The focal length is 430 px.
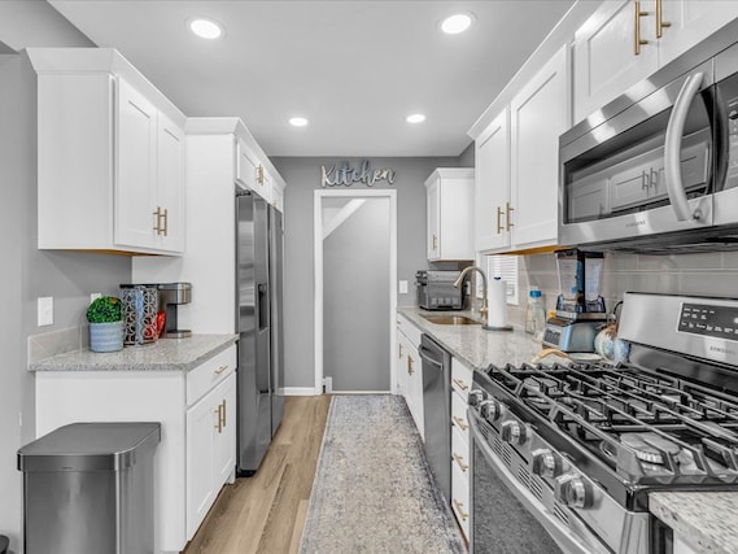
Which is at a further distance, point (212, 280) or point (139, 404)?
point (212, 280)

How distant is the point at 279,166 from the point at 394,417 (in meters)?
2.72

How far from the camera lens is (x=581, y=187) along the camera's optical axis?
1.46 metres

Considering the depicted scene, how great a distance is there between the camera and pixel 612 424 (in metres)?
0.86

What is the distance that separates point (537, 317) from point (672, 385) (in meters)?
1.27

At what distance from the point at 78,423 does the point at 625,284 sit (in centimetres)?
231

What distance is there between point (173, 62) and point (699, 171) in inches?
101

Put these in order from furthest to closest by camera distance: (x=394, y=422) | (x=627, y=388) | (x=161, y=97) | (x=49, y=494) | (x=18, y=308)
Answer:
(x=394, y=422) > (x=161, y=97) > (x=18, y=308) > (x=49, y=494) > (x=627, y=388)

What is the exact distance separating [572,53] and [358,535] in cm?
225

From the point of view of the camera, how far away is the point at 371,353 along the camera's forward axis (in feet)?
15.4

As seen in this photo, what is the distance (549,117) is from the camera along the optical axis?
1.77 meters

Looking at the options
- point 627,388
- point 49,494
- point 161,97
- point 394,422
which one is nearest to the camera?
point 627,388

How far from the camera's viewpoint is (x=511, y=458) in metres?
1.03

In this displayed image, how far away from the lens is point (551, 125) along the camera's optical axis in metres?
1.75

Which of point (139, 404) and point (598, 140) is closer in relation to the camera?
point (598, 140)

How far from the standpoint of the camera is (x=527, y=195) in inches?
78.0

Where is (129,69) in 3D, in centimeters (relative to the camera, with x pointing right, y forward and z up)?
(-107, 187, 93)

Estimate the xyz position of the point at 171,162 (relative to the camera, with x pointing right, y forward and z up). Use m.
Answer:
(-1.12, 2.37, 0.65)

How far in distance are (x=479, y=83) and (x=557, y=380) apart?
86.5 inches

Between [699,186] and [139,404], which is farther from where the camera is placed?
[139,404]

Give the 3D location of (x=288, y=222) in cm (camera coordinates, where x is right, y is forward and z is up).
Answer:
(-84, 438, 56)

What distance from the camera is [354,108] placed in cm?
313

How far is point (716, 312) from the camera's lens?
1193mm
